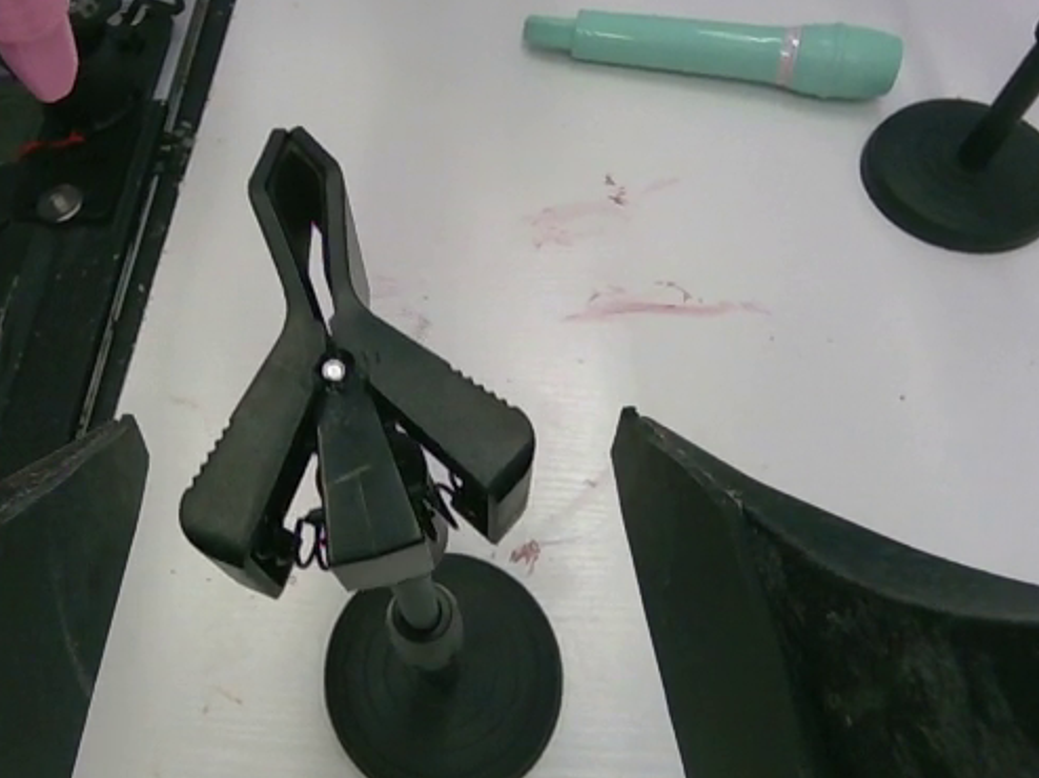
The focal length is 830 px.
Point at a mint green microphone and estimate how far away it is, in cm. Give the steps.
Pixel: (711, 49)
Endpoints: (525, 44), (899, 65)
Apparent size = √((899 - 525)² + (65 - 44)²) = 375 px
Physical size ≈ 23.5 cm
Depth = focal length · physical size / apparent size = 830 · 23.5 / 375 = 52.0 cm
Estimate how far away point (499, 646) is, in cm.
38.0
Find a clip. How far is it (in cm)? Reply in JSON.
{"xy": [345, 421], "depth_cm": 12.3}
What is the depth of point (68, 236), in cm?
53.2
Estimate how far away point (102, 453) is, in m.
0.130
